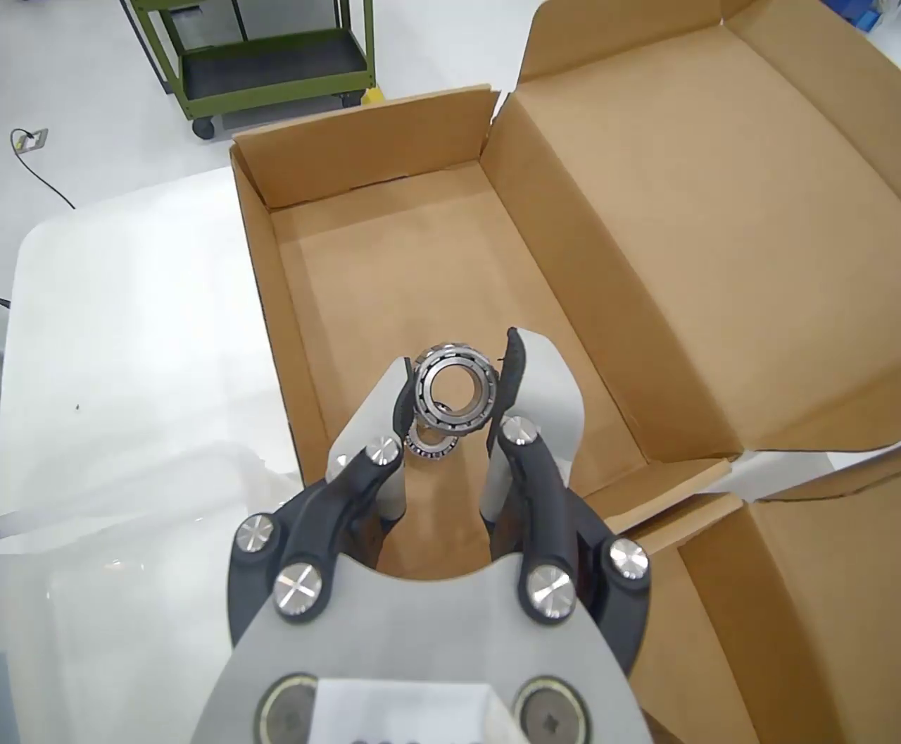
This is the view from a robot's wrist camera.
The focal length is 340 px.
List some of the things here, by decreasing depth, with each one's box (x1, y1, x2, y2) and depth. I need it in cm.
1. green utility cart: [130, 0, 375, 140], 102.8 cm
2. open cardboard box: [232, 0, 901, 742], 20.9 cm

